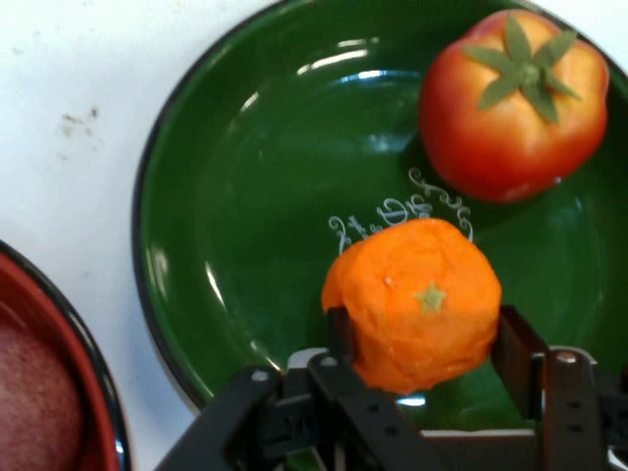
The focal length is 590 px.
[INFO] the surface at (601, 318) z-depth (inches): 10
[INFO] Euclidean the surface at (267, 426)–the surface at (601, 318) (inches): 7
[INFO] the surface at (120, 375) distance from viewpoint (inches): 10
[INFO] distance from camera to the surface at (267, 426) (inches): 5
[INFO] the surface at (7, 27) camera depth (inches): 12
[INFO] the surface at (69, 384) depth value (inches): 9
